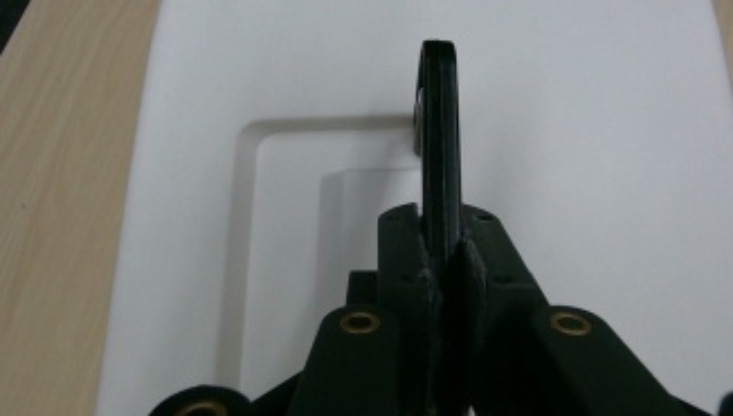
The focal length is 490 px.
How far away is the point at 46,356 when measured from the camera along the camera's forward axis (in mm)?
354

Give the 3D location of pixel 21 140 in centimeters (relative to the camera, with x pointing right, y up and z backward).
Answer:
(-28.4, 5.6, -41.3)

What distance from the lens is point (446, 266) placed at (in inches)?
3.39

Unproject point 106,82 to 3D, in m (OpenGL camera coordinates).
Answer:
(-0.217, 0.106, -0.417)

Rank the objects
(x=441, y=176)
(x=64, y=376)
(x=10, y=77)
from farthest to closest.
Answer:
1. (x=10, y=77)
2. (x=64, y=376)
3. (x=441, y=176)

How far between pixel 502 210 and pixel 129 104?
0.379 meters

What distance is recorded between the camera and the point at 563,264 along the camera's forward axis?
0.353 ft

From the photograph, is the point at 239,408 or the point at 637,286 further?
the point at 637,286

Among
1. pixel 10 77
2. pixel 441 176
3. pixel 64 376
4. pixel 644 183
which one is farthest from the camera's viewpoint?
pixel 10 77

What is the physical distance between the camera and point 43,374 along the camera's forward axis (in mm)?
350

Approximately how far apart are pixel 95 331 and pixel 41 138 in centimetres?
17.3

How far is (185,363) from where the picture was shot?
11.2 centimetres

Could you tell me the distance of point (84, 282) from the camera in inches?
14.37

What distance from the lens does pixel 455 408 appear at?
8.0 cm

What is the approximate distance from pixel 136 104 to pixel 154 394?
0.351 metres

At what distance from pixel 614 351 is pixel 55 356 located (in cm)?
39.5

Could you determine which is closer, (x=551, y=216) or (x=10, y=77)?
(x=551, y=216)

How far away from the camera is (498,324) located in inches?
2.83

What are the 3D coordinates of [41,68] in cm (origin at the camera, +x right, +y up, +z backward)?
(-28.1, 12.1, -43.2)

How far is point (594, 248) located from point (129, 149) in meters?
0.377

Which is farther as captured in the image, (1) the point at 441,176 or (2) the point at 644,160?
(2) the point at 644,160

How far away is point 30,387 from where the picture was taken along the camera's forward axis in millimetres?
349
